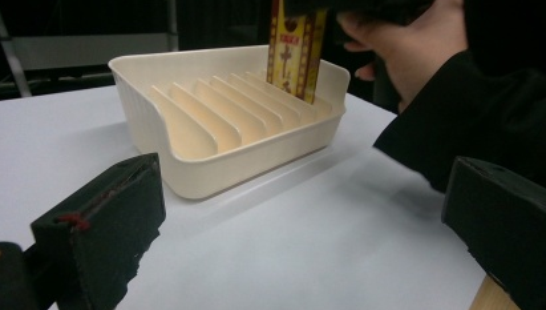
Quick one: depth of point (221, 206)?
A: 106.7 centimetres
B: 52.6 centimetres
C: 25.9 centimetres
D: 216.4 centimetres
C: 25.9 centimetres
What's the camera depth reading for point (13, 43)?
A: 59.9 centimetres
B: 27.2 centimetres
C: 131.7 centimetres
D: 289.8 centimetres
C: 131.7 centimetres
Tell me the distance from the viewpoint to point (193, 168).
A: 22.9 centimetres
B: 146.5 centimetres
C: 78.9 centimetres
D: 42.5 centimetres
A: 22.9 centimetres
